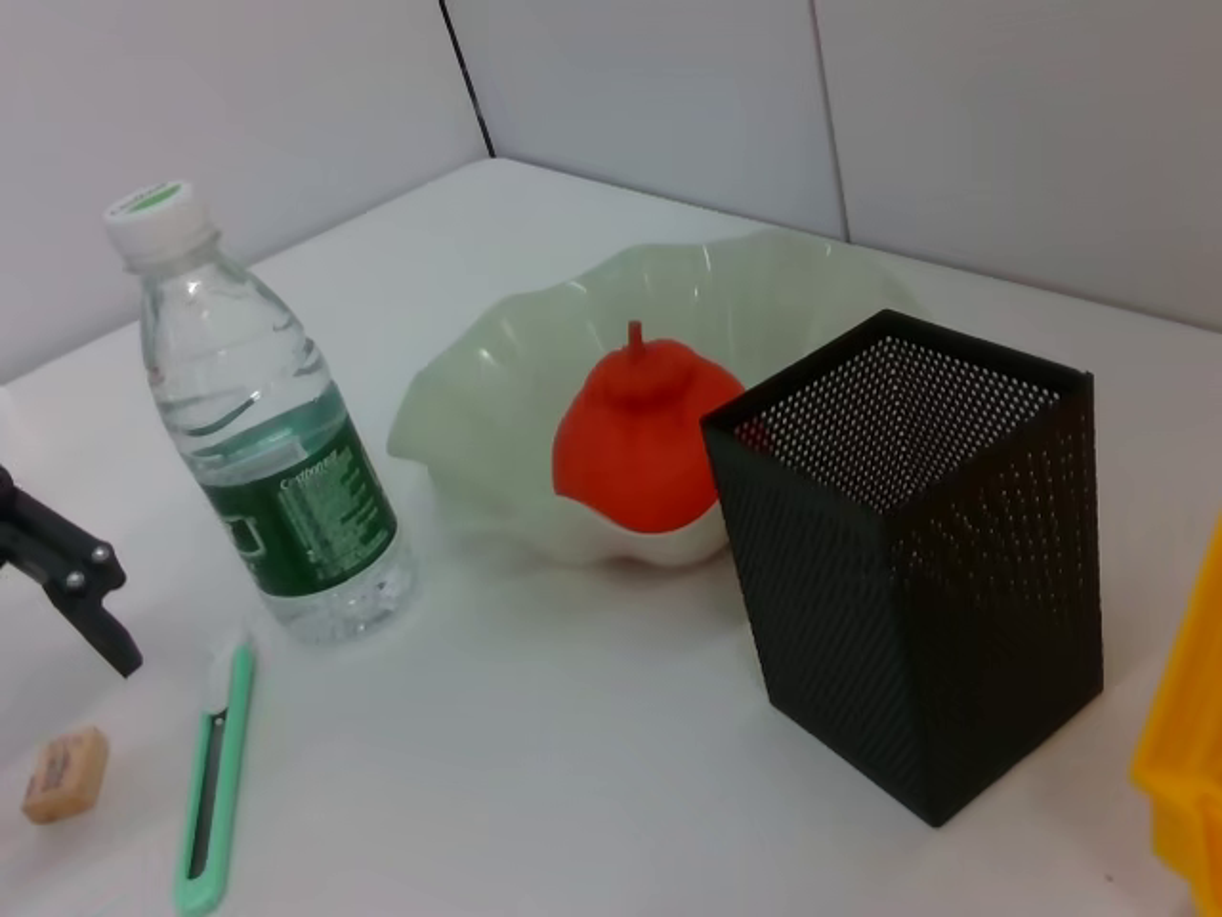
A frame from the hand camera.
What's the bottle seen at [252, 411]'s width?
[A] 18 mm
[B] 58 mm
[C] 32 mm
[B]

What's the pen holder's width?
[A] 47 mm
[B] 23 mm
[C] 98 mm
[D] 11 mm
[C]

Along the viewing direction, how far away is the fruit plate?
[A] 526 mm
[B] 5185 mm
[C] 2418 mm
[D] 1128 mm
[A]

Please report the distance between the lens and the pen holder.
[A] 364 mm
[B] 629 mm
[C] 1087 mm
[A]

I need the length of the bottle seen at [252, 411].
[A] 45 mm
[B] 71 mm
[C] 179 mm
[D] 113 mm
[C]

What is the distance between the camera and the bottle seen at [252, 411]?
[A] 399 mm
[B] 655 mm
[A]

